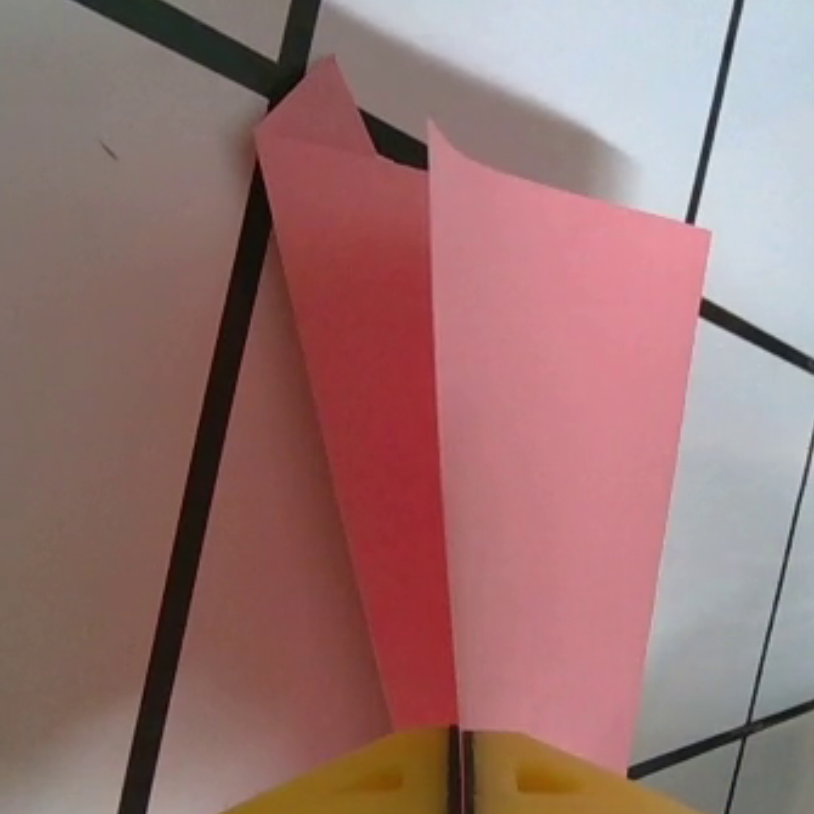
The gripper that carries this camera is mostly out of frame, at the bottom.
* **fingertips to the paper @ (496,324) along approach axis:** 5 centimetres
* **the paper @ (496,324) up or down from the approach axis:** up
